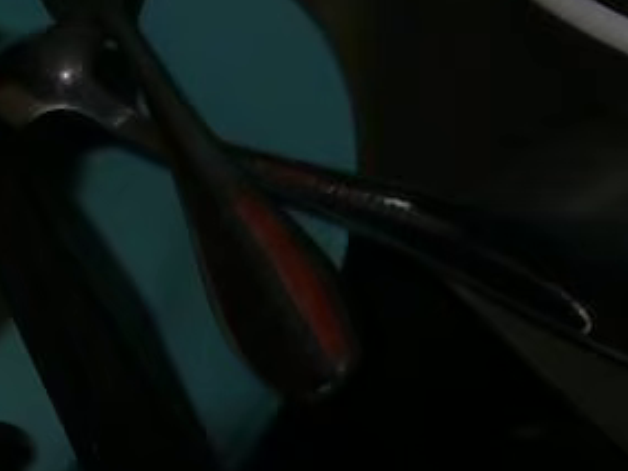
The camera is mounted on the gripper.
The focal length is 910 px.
Between the teal plate @ [229, 65] and the red-handled fork @ [242, 243], the one more in the foreground is the red-handled fork.
Point [240, 29] is at a depth of 188 millimetres.
Along the camera's viewing axis, point [227, 129] is 170 millimetres out.
Looking at point [320, 116] and point [316, 174], the camera sits closer to point [316, 174].
From the viewpoint of this photo, point [356, 205] is 135 millimetres away.
Point [427, 216] sits 133 millimetres from the camera.
Point [65, 376] lies at roughly 123 millimetres from the camera.
